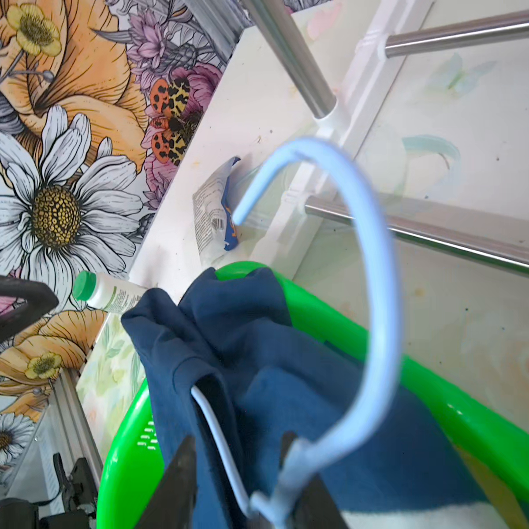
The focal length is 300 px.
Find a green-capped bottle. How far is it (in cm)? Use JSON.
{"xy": [106, 291], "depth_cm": 42.2}
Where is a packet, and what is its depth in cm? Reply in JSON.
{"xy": [216, 206], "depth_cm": 37.6}
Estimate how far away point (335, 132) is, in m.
0.288
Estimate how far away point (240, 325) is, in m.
0.202
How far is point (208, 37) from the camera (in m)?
0.564
